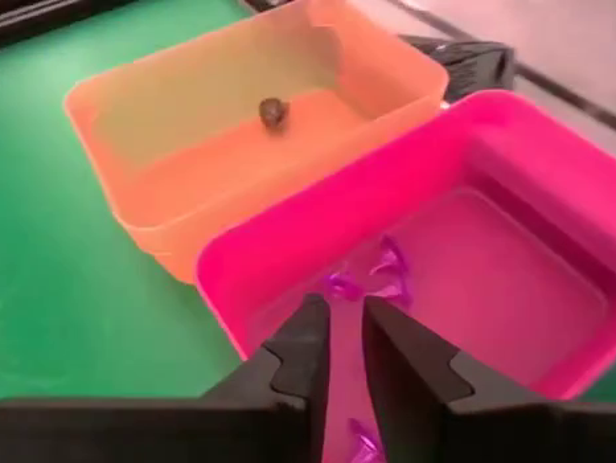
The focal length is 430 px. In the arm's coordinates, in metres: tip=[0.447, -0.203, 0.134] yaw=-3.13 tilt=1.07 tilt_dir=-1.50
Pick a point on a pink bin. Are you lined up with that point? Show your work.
Pink bin: at (276, 245)
Where the gripper would land if it went straight down: (351, 440)
Error right in the picture ≈ -0.030 m
Error up in the picture ≈ 0.074 m
Picture right, in the arm's axes = (cos(yaw), sin(yaw)) = (cos(-3.13), sin(-3.13)) = (-1.000, -0.012)
Picture up, in the arm's axes = (-sin(yaw), cos(yaw)) = (0.012, -1.000)
Move = error right * picture right + error up * picture up = -0.030 * (-1.000, -0.012) + 0.074 * (0.012, -1.000) = (0.031, -0.074) m
New position = tip + move = (0.447, -0.203) + (0.031, -0.074) = (0.478, -0.277) m
Distance to move = sqrt(0.031^2 + (-0.074)^2) = 0.080 m
Lined up (within 0.02 m)? 0.080 >= 0.02, so no
